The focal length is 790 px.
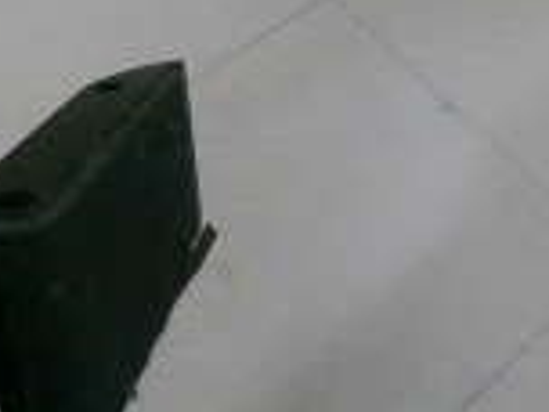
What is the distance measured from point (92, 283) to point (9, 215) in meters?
0.012

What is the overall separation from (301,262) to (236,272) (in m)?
0.013

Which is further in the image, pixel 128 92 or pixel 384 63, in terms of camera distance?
pixel 384 63

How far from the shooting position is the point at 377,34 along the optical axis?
0.183m

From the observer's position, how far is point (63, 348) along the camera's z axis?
8.1 cm

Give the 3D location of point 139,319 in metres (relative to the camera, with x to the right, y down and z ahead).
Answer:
(-0.015, 0.013, 0.097)

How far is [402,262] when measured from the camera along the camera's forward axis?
156mm

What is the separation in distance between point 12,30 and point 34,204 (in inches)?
4.95

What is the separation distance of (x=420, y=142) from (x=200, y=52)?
5.5 cm

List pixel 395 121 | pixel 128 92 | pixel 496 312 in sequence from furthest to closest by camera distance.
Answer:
pixel 395 121 → pixel 496 312 → pixel 128 92

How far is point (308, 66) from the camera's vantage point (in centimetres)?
18.1

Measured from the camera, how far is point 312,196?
0.541 feet

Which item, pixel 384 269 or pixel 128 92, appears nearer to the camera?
pixel 128 92

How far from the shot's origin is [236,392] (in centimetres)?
14.7

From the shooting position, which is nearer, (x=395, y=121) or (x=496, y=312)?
(x=496, y=312)

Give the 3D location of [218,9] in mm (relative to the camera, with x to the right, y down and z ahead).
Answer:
(-12, -47, 191)

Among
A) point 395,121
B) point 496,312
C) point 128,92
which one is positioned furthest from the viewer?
point 395,121

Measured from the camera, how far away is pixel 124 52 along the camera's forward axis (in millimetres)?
187

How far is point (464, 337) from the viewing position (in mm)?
147

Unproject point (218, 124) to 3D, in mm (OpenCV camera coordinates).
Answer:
(-11, -18, 176)

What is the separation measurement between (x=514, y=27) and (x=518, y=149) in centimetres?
3.4

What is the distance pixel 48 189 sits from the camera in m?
0.081
